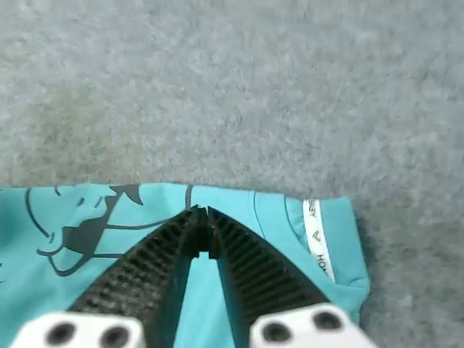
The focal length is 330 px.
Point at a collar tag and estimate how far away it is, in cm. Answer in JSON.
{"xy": [317, 235], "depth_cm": 20.8}
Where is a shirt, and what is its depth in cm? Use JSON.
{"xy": [279, 226], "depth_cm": 21.4}
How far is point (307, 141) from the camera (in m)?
0.231
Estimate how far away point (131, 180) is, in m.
0.259
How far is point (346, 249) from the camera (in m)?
0.201
